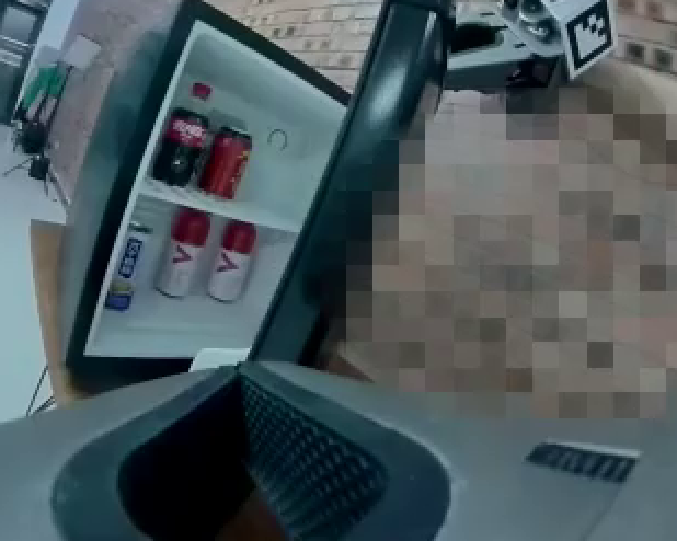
The point at (29, 279) to the point at (112, 329), how far? Report lengths in centimeters.
Answer:
169.3 centimeters
delta depth the point at (270, 16) vs the point at (480, 82)? Report lengths in centimeters.
Answer:
81.6 centimeters
Compute the depth of the point at (259, 314) in camera coordinates. Report lengths in centimeters.
Answer:
67.4 centimeters
what depth is the point at (29, 279) at
Report lengths in centimeters.
Answer:
135.9 centimeters
I'd like the distance from the camera to the point at (9, 182). Report lengths in centimeters.
Answer:
212.1 centimeters
Tell me the distance from the camera to the point at (9, 193). Report lengths in centimeters.
Answer:
198.1 centimeters
Distance of the point at (112, 329) from the lens? Report lengths in centimeters.
Answer:
39.2 centimeters
